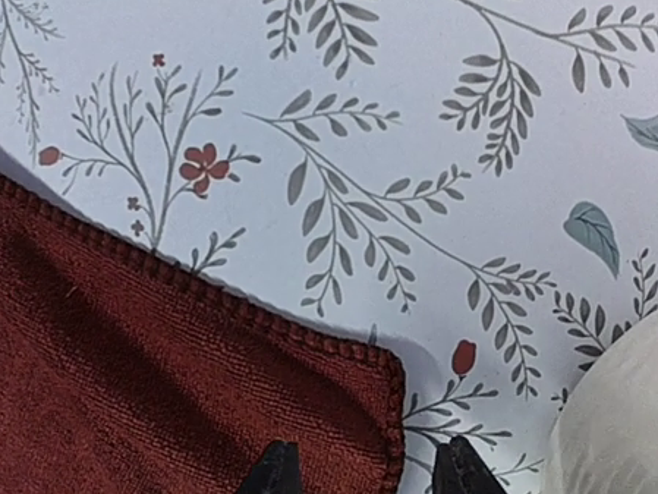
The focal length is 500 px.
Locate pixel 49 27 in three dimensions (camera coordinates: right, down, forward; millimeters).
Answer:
(-87, -65, 126)

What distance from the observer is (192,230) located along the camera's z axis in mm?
130

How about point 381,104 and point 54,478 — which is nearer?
point 381,104

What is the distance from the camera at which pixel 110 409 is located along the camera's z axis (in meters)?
0.138

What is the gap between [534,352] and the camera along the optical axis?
0.410 ft

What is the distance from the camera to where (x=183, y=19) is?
0.122 meters

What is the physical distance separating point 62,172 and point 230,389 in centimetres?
7.9

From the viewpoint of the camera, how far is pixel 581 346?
0.406 ft

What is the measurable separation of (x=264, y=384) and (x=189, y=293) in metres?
0.032

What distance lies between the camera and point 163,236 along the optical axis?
131 mm

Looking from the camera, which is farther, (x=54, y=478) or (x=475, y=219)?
(x=54, y=478)

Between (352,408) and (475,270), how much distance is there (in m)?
0.049

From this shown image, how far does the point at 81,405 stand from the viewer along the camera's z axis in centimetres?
13.9

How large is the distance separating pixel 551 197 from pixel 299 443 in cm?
9.5

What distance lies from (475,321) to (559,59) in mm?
73

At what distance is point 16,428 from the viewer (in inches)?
5.63

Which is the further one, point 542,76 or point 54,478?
point 54,478

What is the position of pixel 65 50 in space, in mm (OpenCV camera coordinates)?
(-80, -56, 127)

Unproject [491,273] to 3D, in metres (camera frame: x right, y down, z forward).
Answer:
(0.042, 0.007, 0.123)

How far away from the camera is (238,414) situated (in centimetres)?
13.5

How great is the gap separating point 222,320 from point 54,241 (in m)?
0.056
